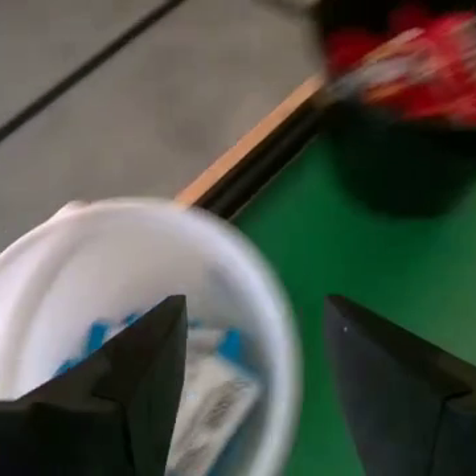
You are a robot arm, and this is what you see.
Prompt: Could you tell me the side and height adjustment to line the gripper up with the black bucket at (410,163), in mm?
Response: 91 mm to the right, 17 mm up

Prompt: What's the left-right separation from the fingertips to the white bucket at (122,251), in mm?
Response: 61 mm to the left

Prompt: What is the distance between the camera and the black bucket at (410,163), in mm?
Response: 229 mm

